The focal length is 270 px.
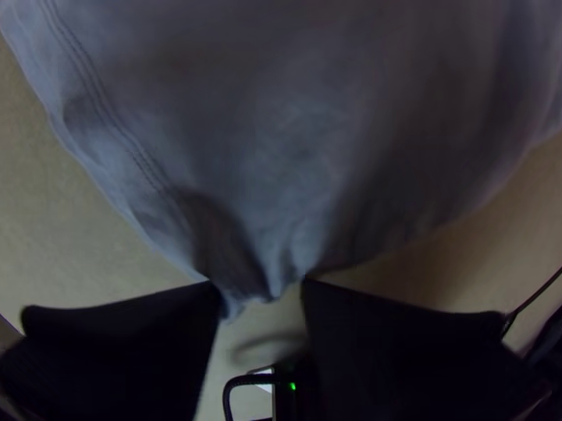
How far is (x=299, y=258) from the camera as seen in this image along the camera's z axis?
0.10 m

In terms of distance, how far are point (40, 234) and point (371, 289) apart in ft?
0.57

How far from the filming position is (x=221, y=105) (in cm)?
7.5

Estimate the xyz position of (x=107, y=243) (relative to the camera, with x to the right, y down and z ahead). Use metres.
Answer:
(-0.076, 0.015, 0.101)

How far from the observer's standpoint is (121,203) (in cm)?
8.6

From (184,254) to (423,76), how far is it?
4.26 inches

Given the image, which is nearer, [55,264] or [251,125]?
[251,125]

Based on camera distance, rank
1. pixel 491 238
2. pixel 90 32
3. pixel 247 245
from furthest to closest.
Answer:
pixel 491 238 → pixel 247 245 → pixel 90 32

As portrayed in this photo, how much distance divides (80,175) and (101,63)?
47 millimetres

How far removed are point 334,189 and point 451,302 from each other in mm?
125

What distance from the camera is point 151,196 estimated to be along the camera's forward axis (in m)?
0.08

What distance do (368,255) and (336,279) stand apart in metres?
0.02

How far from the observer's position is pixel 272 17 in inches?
2.47

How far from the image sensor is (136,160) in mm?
77

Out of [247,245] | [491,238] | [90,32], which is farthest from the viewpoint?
[491,238]

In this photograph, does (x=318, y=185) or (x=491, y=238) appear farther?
(x=491, y=238)

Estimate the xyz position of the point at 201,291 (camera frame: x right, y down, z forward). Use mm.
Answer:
(-28, 29, 89)

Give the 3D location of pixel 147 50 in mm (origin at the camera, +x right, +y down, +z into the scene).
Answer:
(-38, -48, 62)

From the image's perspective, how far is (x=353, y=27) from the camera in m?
0.07

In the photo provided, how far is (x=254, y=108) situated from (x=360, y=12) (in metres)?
0.05

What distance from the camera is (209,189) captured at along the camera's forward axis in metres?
0.09

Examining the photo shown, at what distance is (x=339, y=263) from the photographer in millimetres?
107
